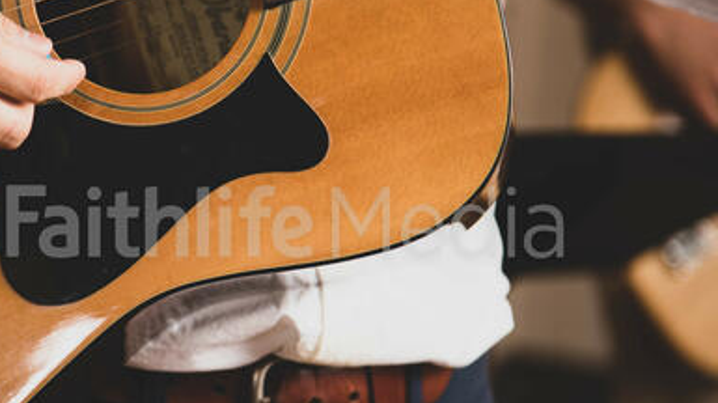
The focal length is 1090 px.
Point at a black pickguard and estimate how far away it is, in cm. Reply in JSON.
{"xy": [131, 178], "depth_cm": 54.0}
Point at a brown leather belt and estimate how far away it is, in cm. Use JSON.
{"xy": [284, 400], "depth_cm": 57.1}
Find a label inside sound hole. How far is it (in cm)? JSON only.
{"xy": [178, 21], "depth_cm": 55.7}
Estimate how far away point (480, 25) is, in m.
0.53
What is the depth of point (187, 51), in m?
0.56
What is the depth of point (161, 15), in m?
0.56
